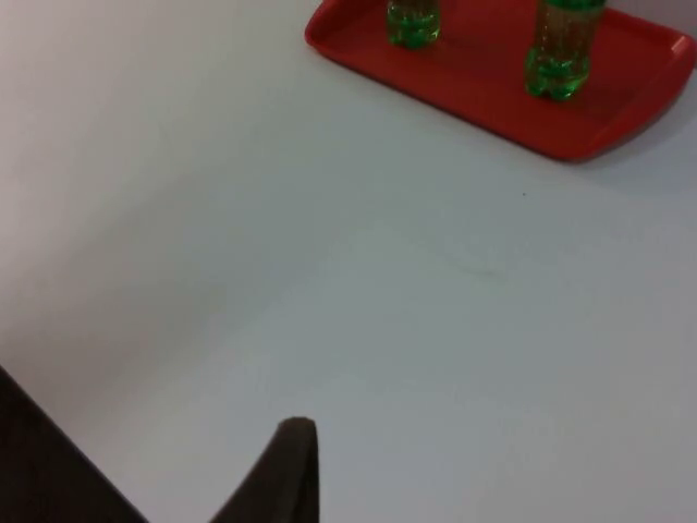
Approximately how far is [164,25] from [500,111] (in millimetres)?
413

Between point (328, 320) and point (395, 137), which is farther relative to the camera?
point (395, 137)

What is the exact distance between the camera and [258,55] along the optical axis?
736mm

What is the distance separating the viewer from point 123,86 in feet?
2.322

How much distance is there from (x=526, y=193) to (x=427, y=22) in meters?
0.247

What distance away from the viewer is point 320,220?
0.562 metres

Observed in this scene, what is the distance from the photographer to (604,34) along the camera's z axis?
28.40 inches

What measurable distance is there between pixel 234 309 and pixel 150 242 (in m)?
0.108

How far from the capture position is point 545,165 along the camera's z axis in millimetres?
595

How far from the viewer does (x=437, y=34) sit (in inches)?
28.55

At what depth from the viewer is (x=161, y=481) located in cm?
41.8

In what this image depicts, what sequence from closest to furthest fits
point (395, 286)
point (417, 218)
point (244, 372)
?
point (244, 372)
point (395, 286)
point (417, 218)

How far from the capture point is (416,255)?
1.743 ft

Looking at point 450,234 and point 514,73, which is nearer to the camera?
point 450,234

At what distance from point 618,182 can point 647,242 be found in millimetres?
72

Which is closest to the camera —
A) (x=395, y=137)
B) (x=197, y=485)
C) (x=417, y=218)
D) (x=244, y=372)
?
(x=197, y=485)

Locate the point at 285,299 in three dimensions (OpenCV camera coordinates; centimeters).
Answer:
(-4.7, 1.4, 50.8)

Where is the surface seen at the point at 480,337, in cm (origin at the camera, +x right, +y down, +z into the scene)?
(9.6, 4.1, 47.6)

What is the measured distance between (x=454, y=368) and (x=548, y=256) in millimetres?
132

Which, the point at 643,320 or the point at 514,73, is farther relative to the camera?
the point at 514,73

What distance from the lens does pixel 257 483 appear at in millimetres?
90

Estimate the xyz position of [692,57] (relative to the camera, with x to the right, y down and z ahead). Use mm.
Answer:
(345, -224, 670)

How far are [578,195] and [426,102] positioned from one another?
0.185 m
